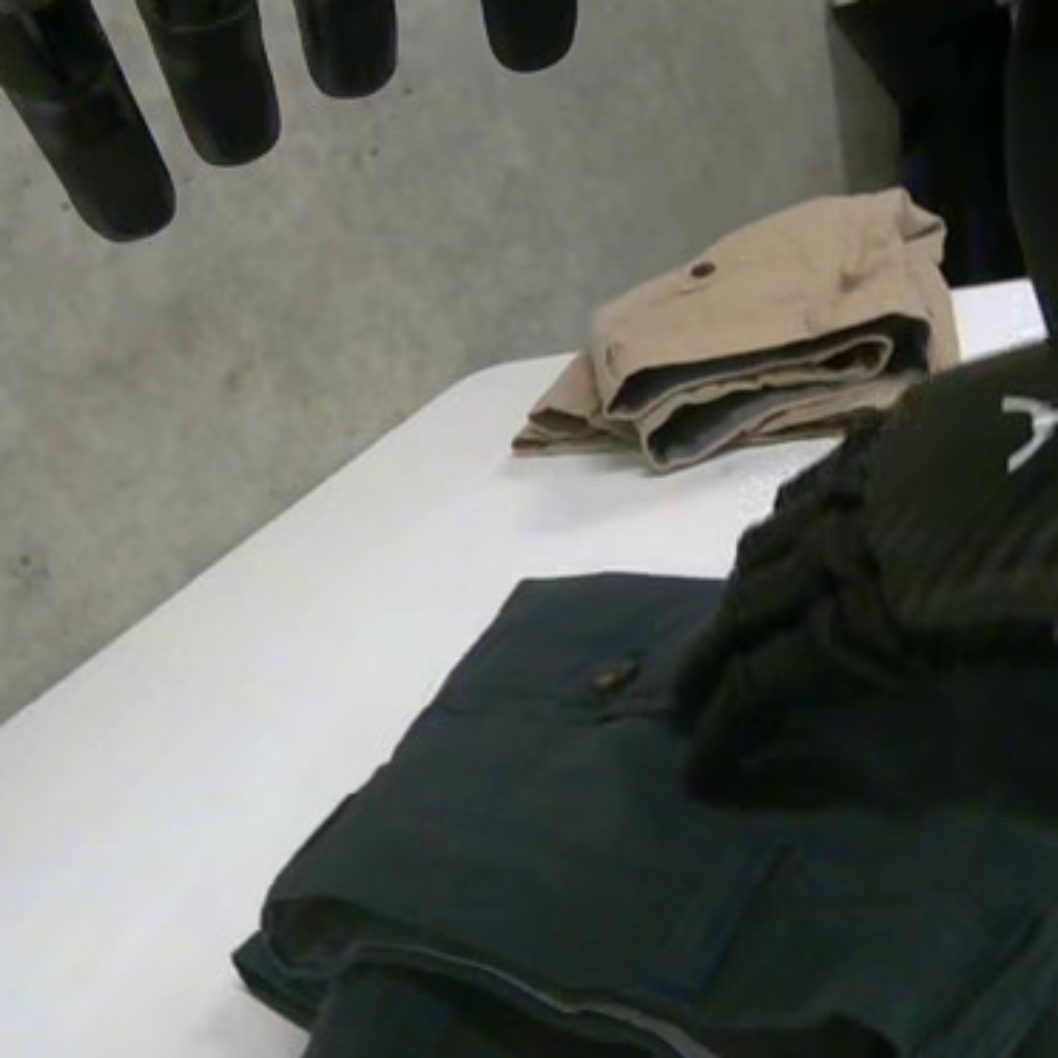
[INFO] the beige garment depth value: 24.3 inches.
[INFO] length (the beige garment): 9.7 inches.
